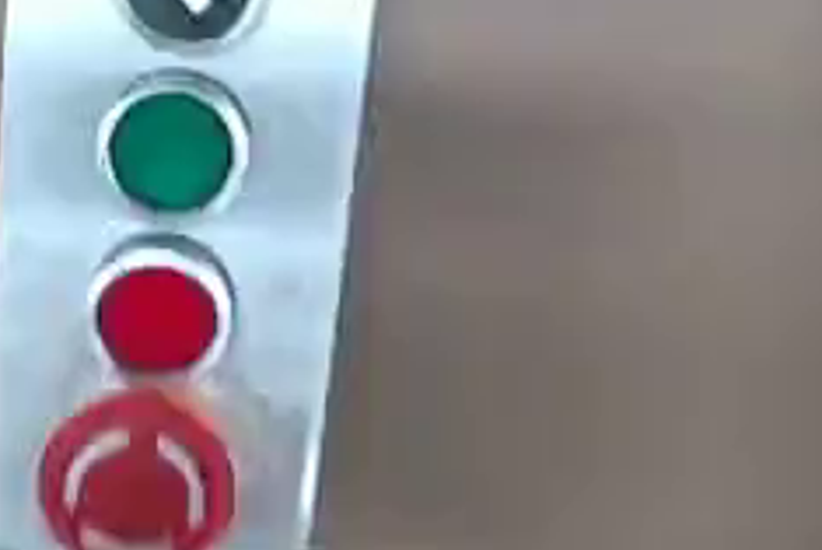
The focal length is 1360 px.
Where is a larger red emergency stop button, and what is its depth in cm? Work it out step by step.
Position in the image: (134, 481)
Edges: (40, 476), (232, 476)
Size in the image = 232 - 40 = 192 px
Physical size ≈ 3.7 cm
Depth = focal length × physical size / size in the image = 1360 × 3.7 / 192 = 26.2 cm
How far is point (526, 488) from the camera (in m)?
0.355
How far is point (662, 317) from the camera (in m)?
0.344
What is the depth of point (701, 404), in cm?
34.9
